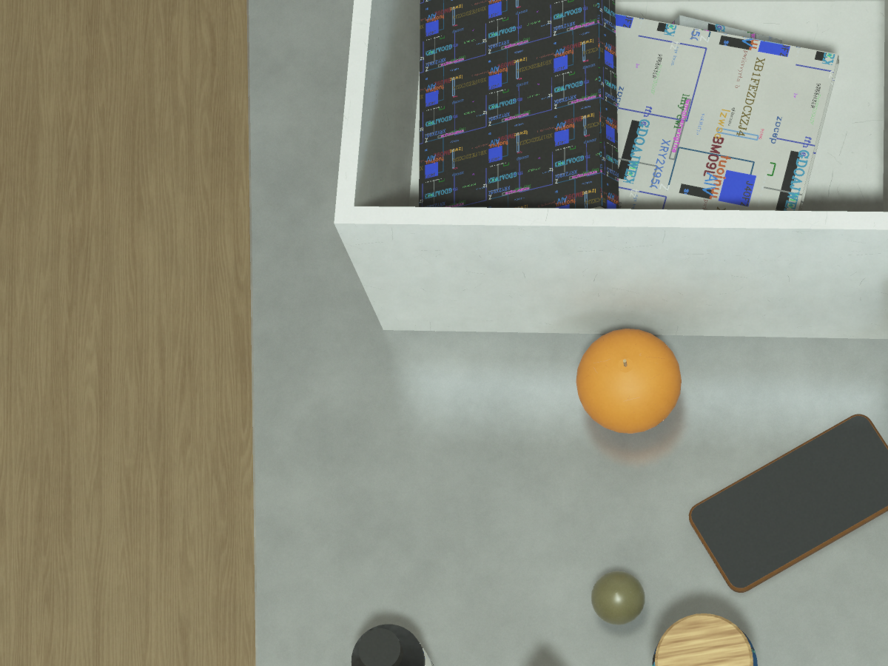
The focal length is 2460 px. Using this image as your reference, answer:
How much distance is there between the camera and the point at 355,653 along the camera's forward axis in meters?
1.762

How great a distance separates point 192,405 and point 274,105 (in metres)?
0.810

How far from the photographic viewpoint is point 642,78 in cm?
184.8

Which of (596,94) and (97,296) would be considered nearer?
(596,94)

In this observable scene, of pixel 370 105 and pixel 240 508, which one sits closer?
pixel 370 105

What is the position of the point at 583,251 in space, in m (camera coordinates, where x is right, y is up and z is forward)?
(0.099, 0.058, 1.748)

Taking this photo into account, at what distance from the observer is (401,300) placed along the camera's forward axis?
1.870 m

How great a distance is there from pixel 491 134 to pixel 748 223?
233 mm

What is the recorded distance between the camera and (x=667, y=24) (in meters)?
1.857

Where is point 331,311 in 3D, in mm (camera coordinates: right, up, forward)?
(-89, 17, 1947)

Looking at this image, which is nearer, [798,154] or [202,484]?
[798,154]

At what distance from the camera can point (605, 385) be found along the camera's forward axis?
5.977 feet

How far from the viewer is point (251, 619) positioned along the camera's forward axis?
2.672 meters

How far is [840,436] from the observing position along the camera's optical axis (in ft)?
6.059

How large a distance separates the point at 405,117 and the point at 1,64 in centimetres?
113.7

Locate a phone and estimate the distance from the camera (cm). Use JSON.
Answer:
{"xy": [795, 504], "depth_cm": 183.4}

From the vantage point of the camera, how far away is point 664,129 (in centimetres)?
183.2

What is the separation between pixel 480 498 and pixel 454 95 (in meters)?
0.307
